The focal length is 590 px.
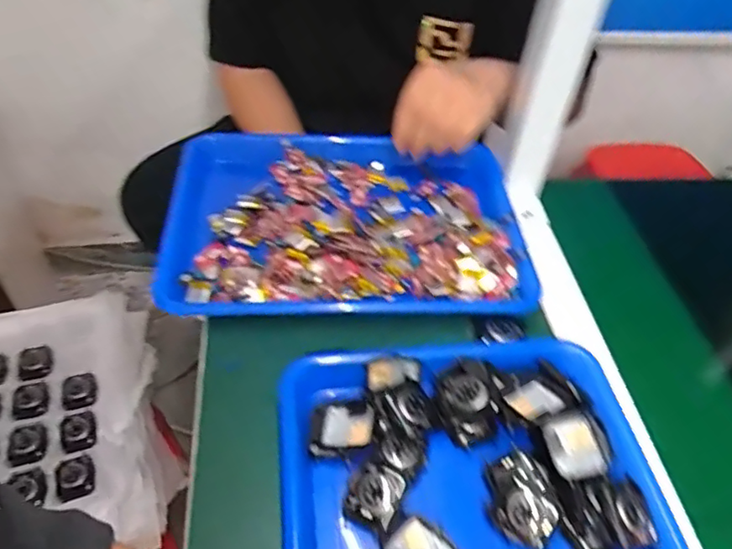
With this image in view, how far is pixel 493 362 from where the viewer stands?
45.9 centimetres

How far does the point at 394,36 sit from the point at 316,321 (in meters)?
0.593

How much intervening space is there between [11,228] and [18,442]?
900 millimetres

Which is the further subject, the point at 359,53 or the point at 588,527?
the point at 359,53

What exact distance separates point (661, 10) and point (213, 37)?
39.56 inches

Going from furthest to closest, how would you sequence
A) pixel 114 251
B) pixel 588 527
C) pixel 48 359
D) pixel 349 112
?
pixel 114 251 → pixel 349 112 → pixel 48 359 → pixel 588 527

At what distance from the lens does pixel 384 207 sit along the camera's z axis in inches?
23.79

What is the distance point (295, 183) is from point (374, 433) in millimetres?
299

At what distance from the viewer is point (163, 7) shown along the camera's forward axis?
111.0 cm

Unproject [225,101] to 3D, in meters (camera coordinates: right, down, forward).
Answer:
(-0.261, -0.321, 1.088)

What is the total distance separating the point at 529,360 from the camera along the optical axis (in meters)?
0.461

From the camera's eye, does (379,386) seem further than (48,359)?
No

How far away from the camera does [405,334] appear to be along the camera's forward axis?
20.33 inches

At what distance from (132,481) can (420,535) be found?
14.55 inches

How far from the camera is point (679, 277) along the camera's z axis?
82.1cm

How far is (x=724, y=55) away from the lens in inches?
47.32

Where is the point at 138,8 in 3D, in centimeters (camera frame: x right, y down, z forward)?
(-43.8, -51.3, 113.3)

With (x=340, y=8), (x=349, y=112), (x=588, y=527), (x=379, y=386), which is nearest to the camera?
(x=588, y=527)

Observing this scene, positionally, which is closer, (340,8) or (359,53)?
(340,8)

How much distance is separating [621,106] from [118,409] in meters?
1.163

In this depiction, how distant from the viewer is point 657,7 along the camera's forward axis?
1280mm

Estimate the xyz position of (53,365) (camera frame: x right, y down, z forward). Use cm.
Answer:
(-36.6, 10.7, 68.7)

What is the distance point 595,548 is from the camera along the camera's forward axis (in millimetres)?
378
